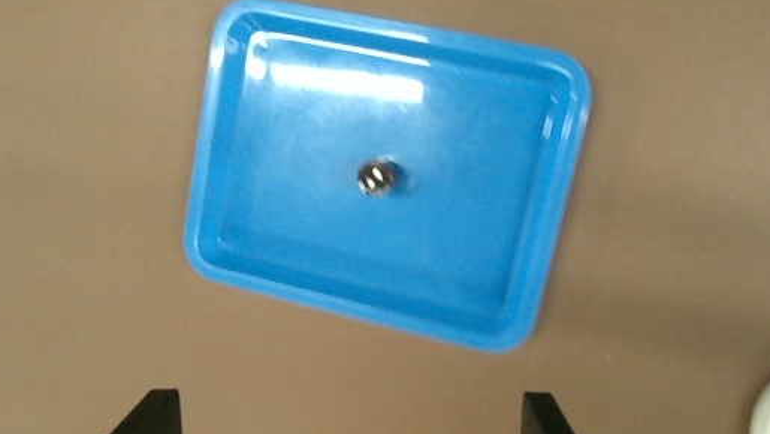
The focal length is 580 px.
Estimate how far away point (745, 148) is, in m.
0.48
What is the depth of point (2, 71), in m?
0.59
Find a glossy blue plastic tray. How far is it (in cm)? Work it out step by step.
Location: (317, 93)
Endpoints: (199, 136), (562, 208)
Size in the image = √((562 - 199)² + (208 - 136)²) = 370 px
Actual size ≈ 33.6 cm
Depth = focal length · actual size / size in the image = 580 · 33.6 / 370 = 52.7 cm
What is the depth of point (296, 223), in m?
0.56
